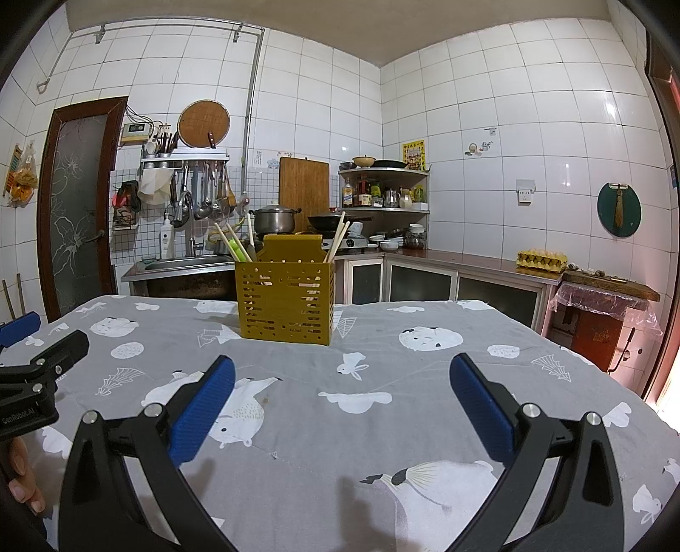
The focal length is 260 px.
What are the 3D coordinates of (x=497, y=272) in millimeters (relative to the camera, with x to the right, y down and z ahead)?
(762, -30, 1118)

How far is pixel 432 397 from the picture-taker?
0.860 ft

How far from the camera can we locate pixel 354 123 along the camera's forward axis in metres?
2.098

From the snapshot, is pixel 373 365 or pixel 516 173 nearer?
pixel 373 365

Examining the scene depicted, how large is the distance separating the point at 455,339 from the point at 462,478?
0.937ft

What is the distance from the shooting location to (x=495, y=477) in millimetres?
138

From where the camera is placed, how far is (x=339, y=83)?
1.911 metres

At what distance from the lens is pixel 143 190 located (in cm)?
110.4

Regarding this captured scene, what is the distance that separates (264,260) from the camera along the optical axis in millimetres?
461

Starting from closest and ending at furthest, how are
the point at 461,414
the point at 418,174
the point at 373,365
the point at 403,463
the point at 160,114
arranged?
the point at 403,463
the point at 461,414
the point at 373,365
the point at 160,114
the point at 418,174

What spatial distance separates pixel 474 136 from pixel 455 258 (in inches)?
39.56

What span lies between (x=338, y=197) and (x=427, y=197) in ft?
2.479

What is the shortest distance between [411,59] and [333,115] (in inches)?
41.49

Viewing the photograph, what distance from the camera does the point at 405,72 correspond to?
6.282 feet

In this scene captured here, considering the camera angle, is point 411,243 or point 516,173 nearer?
point 516,173

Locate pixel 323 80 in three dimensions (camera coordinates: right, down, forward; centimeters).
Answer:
(-15.4, -175.4, 181.8)

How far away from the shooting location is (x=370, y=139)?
2238mm

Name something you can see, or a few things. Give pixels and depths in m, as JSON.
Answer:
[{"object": "egg tray", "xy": [542, 259], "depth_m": 1.136}]
